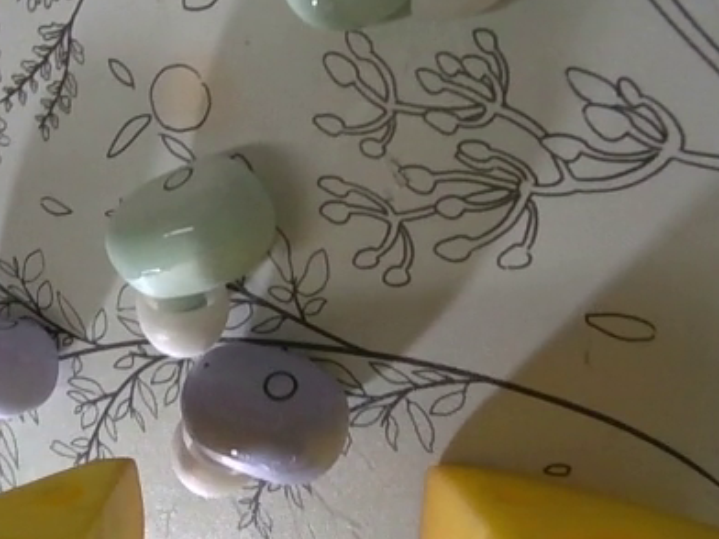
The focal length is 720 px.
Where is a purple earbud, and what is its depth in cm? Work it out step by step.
Location: (265, 413)
Endpoints: (182, 387), (347, 437)
Apparent span = √((347 - 182)² + (437 - 387)²) = 172 px
Physical span ≈ 2.2 cm
Depth = focal length · physical span / apparent span = 720 · 2.2 / 172 = 9.2 cm
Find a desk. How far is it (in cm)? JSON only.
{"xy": [714, 332], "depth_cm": 7.3}
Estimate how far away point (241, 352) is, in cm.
9.3
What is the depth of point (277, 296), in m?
0.094
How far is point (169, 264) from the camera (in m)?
0.087
